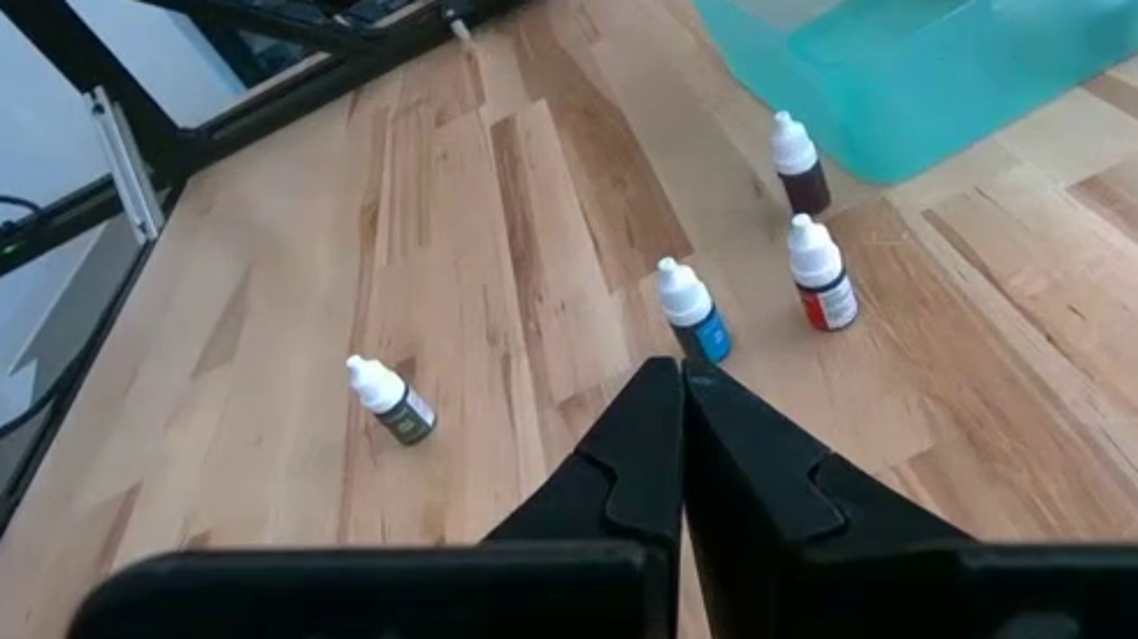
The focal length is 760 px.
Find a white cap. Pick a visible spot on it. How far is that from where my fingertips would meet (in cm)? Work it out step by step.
Where the fingertips would meet: pixel (688, 385), depth: about 10.9 cm
White cap: pixel (816, 259), depth: about 26.1 cm
Ahead = object depth - fingertip depth = 26.1 - 10.9 = 15.2 cm
Right of the fingertips: about 5.9 cm
Down from the fingertips: about -1.8 cm
Total distance = sqrt(ahead^2 + right^2 + down^2) = sqrt(15.2^2 + 5.9^2 + (-1.8)^2) = 16.4 cm
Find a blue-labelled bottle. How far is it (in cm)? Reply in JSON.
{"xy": [690, 312], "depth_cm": 27.4}
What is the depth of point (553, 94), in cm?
53.1
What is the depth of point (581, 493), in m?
0.065
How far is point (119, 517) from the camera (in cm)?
37.8
